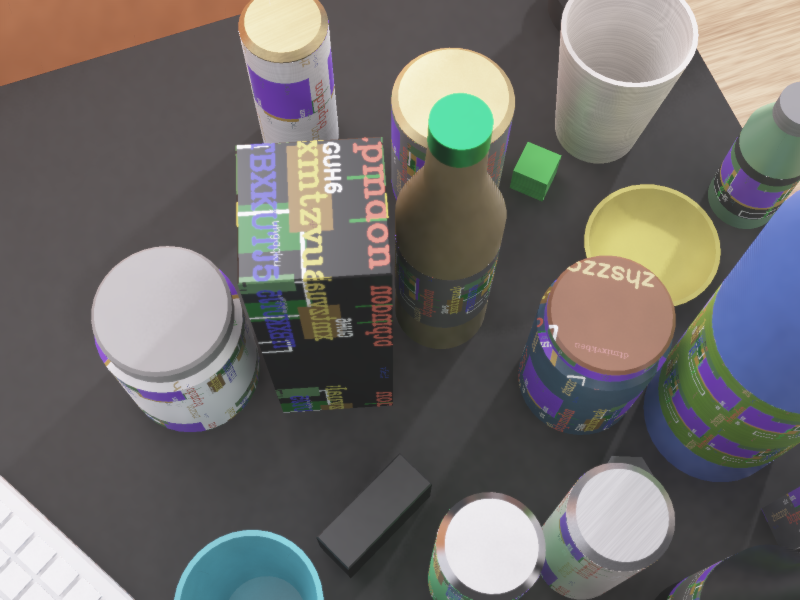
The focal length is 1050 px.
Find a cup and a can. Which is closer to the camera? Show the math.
Cup: pixel (622, 54), depth ≈ 71.1 cm
Can: pixel (290, 69), depth ≈ 61.6 cm
Compare the depths: 61.6 < 71.1
Closer: can
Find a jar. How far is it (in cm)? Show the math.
Pixel: (595, 344)
Endpoints: (540, 304), (647, 384)
Size in the image = √((647 - 540)² + (384 - 304)²) = 134 px
Physical size ≈ 7.2 cm
Distance = focal length × physical size / size in the image = 1050 × 7.2 / 134 = 56.4 cm
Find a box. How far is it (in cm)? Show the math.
Pixel: (318, 269)
Endpoints: (238, 280), (391, 271)
Size in the image = √((391 - 238)² + (280 - 271)²) = 153 px
Physical size ≈ 6.8 cm
Distance = focal length × physical size / size in the image = 1050 × 6.8 / 153 = 46.7 cm
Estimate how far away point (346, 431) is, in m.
0.661
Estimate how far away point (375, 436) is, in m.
0.660
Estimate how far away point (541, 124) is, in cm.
74.5
